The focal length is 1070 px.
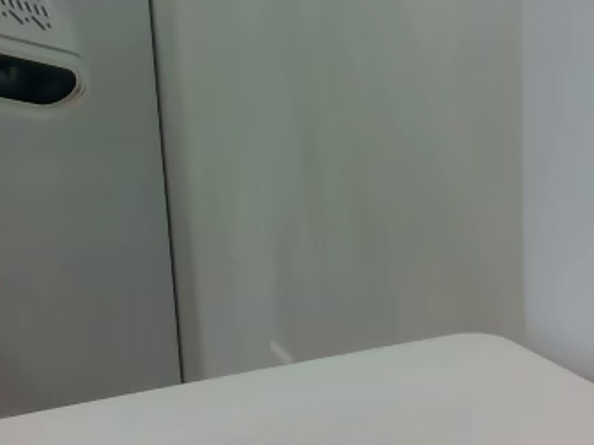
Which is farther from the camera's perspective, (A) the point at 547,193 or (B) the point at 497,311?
(B) the point at 497,311

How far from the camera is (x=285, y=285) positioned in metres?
1.63

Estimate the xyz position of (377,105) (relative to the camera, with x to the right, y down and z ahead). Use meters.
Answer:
(0.097, -0.142, 1.291)

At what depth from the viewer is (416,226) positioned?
125.3 centimetres

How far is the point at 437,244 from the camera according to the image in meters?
1.22

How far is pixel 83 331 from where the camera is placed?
83.73 inches

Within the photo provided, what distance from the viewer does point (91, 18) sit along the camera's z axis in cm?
195.1

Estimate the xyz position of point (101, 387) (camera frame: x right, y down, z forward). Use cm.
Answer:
(-39.2, 33.1, 215.6)

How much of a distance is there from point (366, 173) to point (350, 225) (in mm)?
91

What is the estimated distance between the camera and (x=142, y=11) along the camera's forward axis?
77.64 inches

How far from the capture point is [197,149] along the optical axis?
6.205 feet

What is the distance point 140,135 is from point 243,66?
47.6 cm

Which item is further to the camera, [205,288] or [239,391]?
[205,288]

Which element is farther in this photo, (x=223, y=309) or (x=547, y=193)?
(x=223, y=309)

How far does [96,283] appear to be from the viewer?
211.4 cm

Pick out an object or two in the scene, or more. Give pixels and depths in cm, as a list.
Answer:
- pale wall [368,29]: 128.5 cm

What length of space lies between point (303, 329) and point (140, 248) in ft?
2.03

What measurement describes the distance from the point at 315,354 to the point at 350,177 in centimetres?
32.0
